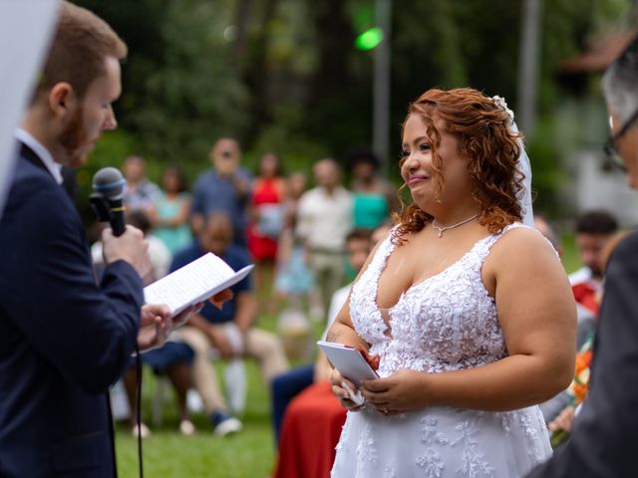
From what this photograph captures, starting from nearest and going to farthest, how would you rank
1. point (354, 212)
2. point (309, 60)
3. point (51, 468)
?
point (51, 468) < point (354, 212) < point (309, 60)

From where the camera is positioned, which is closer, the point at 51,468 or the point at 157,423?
the point at 51,468

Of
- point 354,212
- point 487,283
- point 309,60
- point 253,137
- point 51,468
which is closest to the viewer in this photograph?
point 51,468

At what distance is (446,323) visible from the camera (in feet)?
11.3

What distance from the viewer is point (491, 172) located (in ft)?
11.7

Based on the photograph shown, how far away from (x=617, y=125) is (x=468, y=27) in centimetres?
3312

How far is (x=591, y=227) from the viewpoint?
24.6 ft

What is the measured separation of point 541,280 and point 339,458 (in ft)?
3.24

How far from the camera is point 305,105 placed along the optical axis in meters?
35.1

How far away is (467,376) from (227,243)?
634cm

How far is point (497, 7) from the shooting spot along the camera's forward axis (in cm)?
3491

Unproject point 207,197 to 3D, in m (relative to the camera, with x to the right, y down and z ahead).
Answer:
(-1.28, -0.48, 12.65)

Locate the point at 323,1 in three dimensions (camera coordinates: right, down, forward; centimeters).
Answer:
(13, -702, 3234)

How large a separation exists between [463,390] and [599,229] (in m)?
4.37

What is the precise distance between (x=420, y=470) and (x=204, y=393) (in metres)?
6.05

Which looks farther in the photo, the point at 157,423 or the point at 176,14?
the point at 176,14

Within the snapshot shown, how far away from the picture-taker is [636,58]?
6.80ft

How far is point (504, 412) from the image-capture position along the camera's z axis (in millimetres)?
3555

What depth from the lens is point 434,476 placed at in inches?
138

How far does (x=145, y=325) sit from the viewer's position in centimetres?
306

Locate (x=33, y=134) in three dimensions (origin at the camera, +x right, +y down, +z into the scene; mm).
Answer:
(-706, -258, 2709)

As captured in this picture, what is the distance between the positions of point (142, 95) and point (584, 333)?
23.4 meters

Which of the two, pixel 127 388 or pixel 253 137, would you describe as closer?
pixel 127 388
